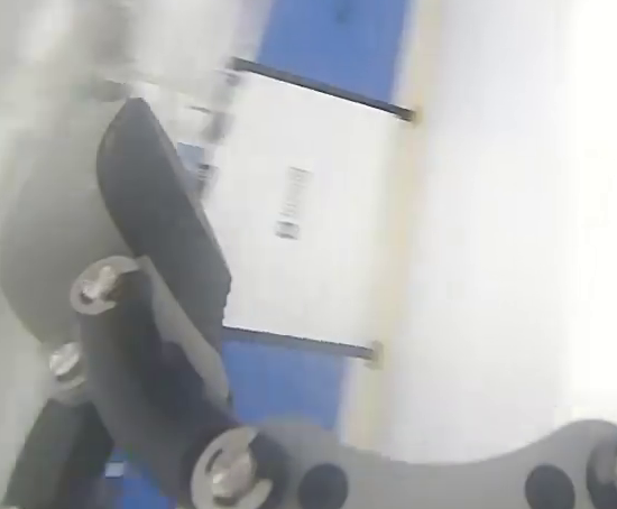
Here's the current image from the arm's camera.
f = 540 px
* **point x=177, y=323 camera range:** 8.4 centimetres
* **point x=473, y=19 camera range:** 273.2 centimetres
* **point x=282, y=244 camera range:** 312.5 centimetres
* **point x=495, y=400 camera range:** 191.7 centimetres
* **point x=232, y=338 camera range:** 301.7 centimetres
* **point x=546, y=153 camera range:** 182.6 centimetres
